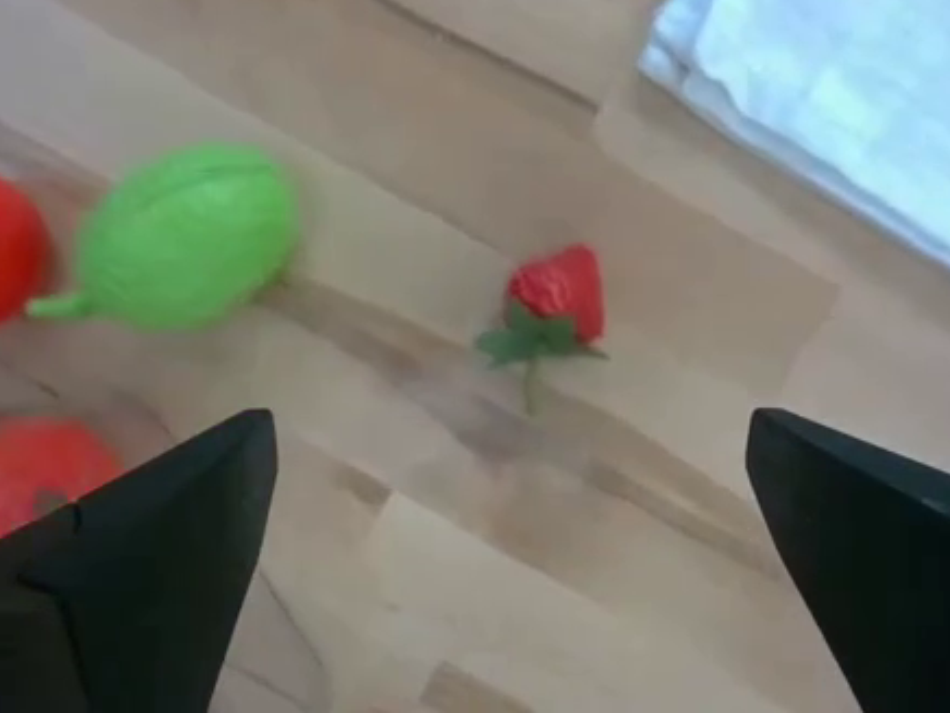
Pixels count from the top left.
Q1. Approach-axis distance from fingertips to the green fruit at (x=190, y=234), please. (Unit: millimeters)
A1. It's 98 millimeters.

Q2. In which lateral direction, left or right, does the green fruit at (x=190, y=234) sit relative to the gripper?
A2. Hmm, left.

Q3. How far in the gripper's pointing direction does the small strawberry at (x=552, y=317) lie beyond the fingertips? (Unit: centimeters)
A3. 9.5 centimeters in the pointing direction.

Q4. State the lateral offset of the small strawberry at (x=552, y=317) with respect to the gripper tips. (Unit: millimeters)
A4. That's 14 millimeters to the right.

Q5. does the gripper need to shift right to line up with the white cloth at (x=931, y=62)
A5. Yes

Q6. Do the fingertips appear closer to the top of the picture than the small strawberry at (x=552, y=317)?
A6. No.

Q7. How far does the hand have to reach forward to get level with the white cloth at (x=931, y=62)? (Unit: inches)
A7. Approximately 5.2 inches.

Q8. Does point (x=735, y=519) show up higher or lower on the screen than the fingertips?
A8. Point (x=735, y=519) is lower in the image.

